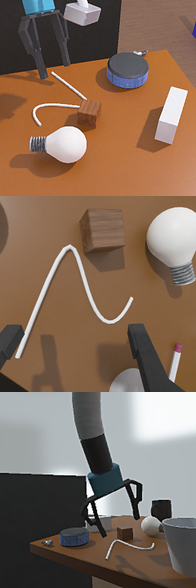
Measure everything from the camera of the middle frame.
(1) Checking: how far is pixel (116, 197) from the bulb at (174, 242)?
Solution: 0.087 m
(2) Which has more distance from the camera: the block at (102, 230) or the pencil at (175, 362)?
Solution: the pencil
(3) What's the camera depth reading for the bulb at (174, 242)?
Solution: 0.146 m
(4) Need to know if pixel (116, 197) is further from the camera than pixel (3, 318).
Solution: yep
